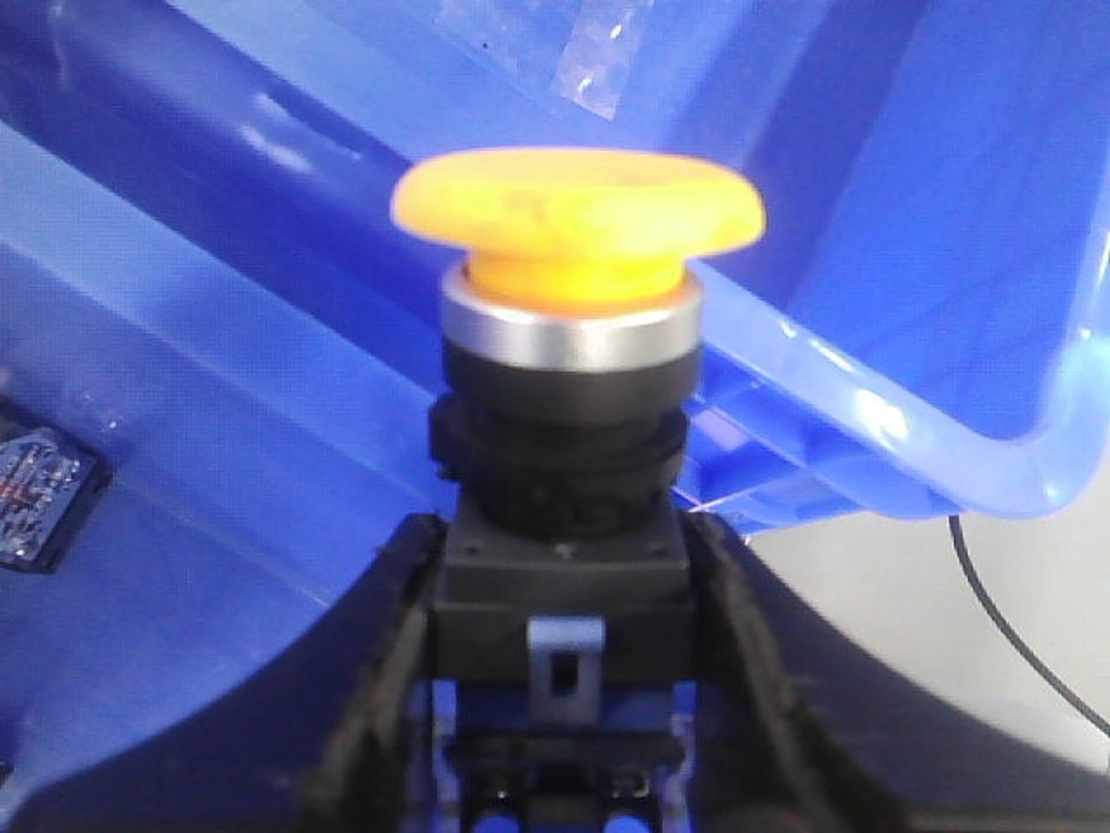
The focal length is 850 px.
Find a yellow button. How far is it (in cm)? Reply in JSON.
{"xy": [568, 229], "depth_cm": 8.7}
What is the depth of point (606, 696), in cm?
10.4
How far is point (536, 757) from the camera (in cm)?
10.2
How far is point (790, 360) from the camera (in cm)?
15.1
